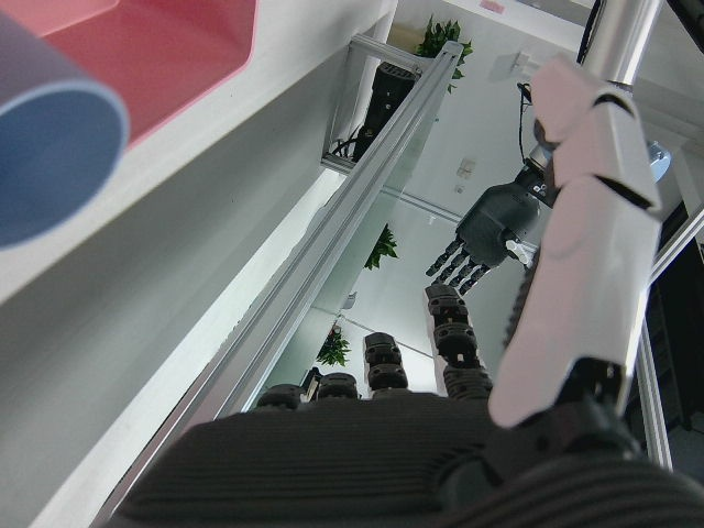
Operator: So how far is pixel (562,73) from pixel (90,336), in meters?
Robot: Approx. 0.487 meters.
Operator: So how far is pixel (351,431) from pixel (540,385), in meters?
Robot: Approx. 0.032 meters.
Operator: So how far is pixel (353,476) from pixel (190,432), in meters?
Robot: Approx. 0.030 meters.
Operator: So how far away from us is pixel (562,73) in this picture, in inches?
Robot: Approx. 4.3 inches.
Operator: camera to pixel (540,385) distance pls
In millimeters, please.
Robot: Approx. 72 millimeters.
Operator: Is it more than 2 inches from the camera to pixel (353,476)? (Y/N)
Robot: Y.
